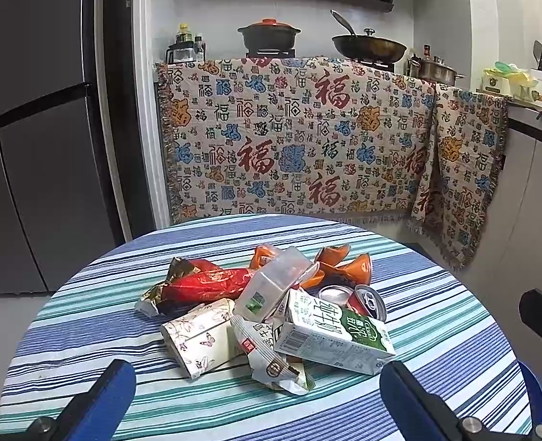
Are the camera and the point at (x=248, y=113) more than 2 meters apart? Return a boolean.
false

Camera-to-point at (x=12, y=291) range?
1.013 meters

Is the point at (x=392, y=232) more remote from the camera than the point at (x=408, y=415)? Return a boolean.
true

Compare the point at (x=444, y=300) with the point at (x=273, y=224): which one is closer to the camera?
the point at (x=444, y=300)

